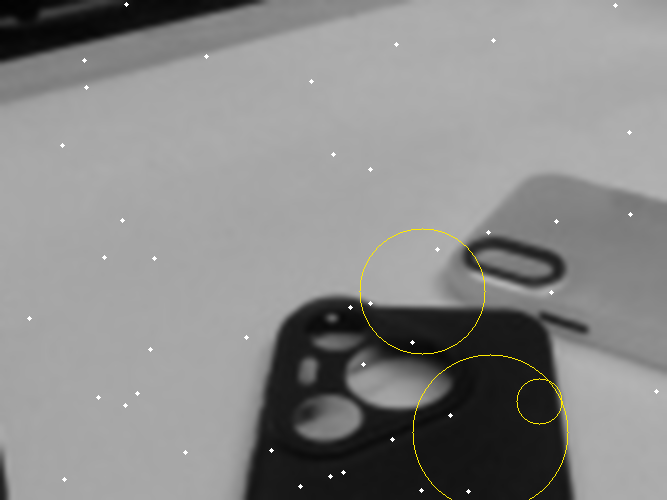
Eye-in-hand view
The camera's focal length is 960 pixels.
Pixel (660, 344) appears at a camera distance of 267 mm.
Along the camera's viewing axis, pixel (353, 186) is 357 mm out.
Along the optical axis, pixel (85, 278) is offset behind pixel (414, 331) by 46 mm.
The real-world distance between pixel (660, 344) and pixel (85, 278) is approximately 181 mm.
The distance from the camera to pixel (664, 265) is 297 mm.
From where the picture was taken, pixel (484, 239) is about 305 mm away.
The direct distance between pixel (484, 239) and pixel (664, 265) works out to 57 mm.
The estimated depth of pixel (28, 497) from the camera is 236 mm.
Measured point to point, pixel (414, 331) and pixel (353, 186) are 101 mm apart.
